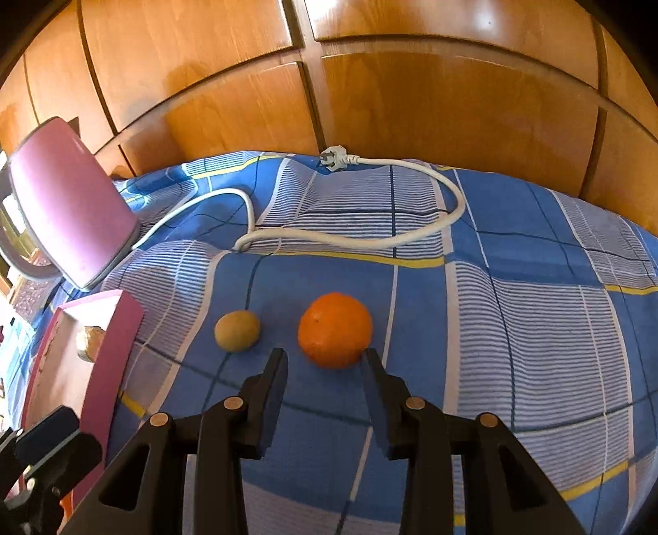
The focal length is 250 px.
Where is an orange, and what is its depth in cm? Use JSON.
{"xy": [334, 333], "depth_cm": 12.3}
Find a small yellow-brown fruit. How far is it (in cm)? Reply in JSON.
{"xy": [236, 329], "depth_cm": 14.3}
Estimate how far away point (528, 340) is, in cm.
11.6
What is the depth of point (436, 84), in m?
0.19
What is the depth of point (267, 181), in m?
0.27
